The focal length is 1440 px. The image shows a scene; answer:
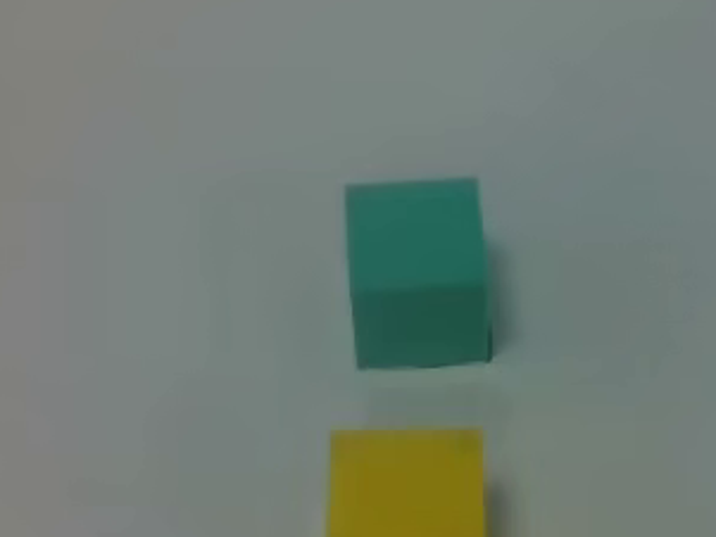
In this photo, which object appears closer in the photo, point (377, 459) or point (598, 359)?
point (377, 459)

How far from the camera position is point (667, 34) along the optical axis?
536 mm

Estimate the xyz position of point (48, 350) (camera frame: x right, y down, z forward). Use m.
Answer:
(-0.093, 0.025, 0.451)

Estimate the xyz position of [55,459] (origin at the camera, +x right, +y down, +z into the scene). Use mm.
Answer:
(-86, 55, 425)

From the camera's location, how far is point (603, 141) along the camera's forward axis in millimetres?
501

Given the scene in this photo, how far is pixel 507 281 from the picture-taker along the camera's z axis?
1.516 feet

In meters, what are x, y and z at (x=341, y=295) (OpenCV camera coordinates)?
(-0.005, 0.009, 0.461)

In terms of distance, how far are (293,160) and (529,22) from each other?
11.1 cm

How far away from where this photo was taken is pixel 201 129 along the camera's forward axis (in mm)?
511

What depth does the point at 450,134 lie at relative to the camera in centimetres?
50.6

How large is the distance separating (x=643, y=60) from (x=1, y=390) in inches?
9.96

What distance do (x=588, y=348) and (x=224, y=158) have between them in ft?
0.47

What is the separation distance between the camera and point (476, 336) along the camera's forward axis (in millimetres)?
432

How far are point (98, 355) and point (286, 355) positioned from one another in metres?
0.06

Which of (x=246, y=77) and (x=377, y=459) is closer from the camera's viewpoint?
(x=377, y=459)

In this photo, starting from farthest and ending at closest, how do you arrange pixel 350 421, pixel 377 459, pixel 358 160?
pixel 358 160 → pixel 350 421 → pixel 377 459

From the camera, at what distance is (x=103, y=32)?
54.6cm

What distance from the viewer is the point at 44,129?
51.4 centimetres

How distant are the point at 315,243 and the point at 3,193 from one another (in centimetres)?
10.5

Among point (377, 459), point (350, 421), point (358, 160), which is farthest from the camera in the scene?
point (358, 160)

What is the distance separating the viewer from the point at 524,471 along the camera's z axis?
1.365ft

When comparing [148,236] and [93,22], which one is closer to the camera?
[148,236]

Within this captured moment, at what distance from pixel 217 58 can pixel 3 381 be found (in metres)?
0.15
